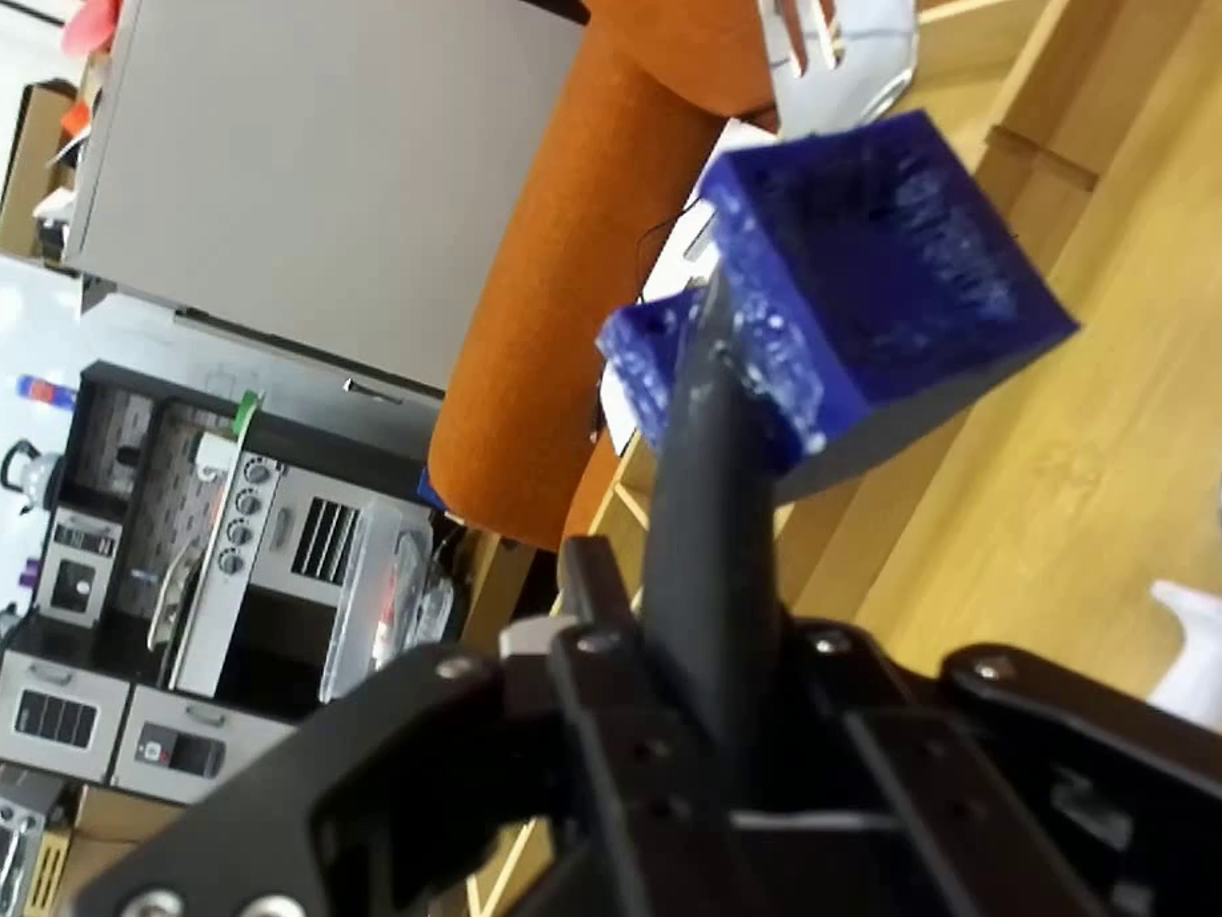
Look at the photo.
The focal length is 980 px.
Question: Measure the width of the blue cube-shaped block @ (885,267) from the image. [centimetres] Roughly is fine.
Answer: My estimate is 4 centimetres.

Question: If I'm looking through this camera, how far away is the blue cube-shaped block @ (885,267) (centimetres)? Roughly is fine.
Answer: Its depth is about 14 centimetres.

